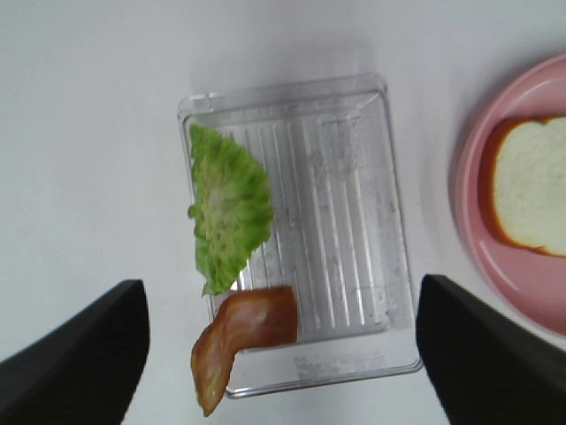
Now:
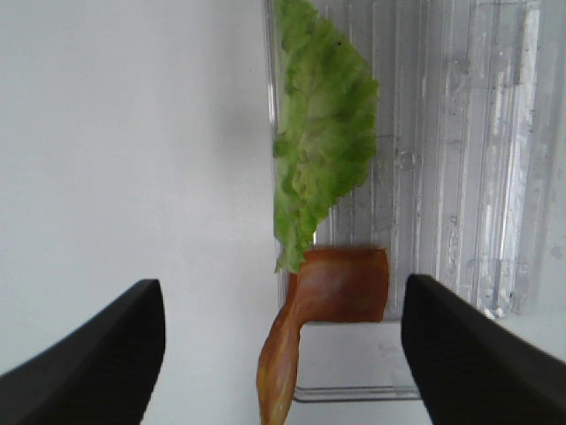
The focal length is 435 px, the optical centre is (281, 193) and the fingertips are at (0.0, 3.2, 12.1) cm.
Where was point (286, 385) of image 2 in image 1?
[218, 378]
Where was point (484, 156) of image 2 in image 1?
[345, 215]
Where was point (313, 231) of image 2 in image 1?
[236, 276]
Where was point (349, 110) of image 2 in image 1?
[251, 192]
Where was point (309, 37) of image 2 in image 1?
[218, 150]
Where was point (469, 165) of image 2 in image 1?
[336, 222]
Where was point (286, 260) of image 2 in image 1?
[210, 288]
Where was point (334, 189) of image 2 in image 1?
[248, 246]
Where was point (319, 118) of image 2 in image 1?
[231, 199]
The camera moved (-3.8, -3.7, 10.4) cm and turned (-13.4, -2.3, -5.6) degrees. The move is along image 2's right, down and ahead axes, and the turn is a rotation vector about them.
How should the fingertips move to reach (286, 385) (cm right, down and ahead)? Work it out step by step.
Match in image 1: (218, 378)
Lens distortion: small
Corrected for the turn = (218, 378) rotated by (13.4, 2.3, 5.6) degrees = (228, 261)
Parallax in y = 261 - 385 = -124 px
Pixels from centre = 261 - 193 = 68 px
Depth = (focal length * move down - pixels from centre * move ahead) / parallax = (435 * (-3.7) - 68 * 10.4) / (-124) = (-1609.5 - 707.2) / (-124) = -2316.7 / (-124) = 18.7 cm
Right of the camera = (x - centre x) * depth / focal length = (286 - 281) * 18.7 / 435 = 0.2 cm
Down from the camera = (y - centre y) * depth / focal length = (385 - 193) * 18.7 / 435 = 8.3 cm
Offset = (right, down, depth) - fingertips = (0.2, 8.3, 18.7) - (0.0, 3.2, 12.1) = (0.2, 5.1, 6.6) cm
Would closing now pinch that exact spot? no
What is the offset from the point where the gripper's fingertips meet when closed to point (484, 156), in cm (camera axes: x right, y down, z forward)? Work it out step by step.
Match in image 1: (345, 215)
Lens distortion: small
Corrected for the turn = (345, 215) rotated by (13.4, 2.3, 5.6) degrees = (367, 120)
Parallax in x = 367 - 484 = -117 px
Pixels from centre = 367 - 281 = 86 px
Depth = (focal length * move right - pixels from centre * move ahead) / parallax = (435 * (-3.8) - 86 * 10.4) / (-117) = (-1653 - 894.4) / (-117) = -2547.4 / (-117) = 21.8 cm
Right of the camera = (x - centre x) * depth / focal length = (484 - 281) * 21.8 / 435 = 10.2 cm
Down from the camera = (y - centre y) * depth / focal length = (156 - 193) * 21.8 / 435 = -1.9 cm
Offset = (right, down, depth) - fingertips = (10.2, -1.9, 21.8) - (0.0, 3.2, 12.1) = (10.2, -5.1, 9.7) cm
Would closing now pinch that exact spot? no
